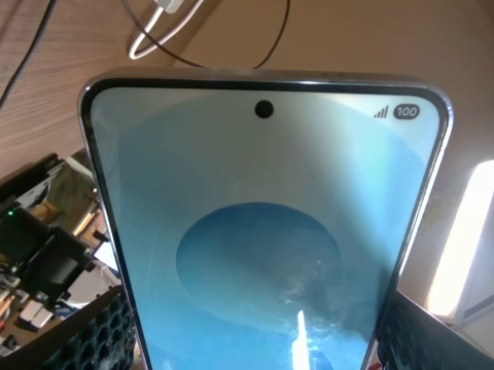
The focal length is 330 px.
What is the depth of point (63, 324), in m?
0.07
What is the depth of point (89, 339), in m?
0.07
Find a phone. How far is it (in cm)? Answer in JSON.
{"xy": [266, 168], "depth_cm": 7.0}
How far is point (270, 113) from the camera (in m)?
0.07
